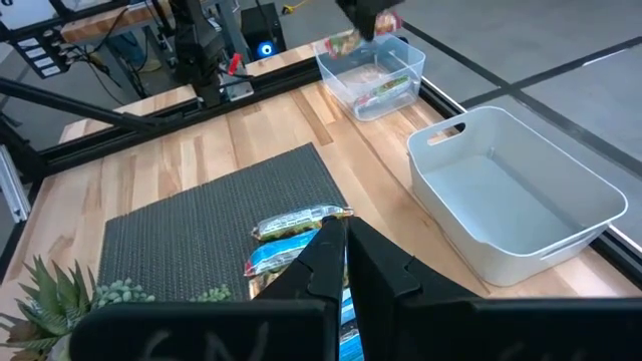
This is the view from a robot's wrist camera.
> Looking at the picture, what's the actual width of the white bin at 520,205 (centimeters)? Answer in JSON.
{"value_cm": 20.2}
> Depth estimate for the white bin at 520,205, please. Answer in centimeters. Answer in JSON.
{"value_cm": 40.5}
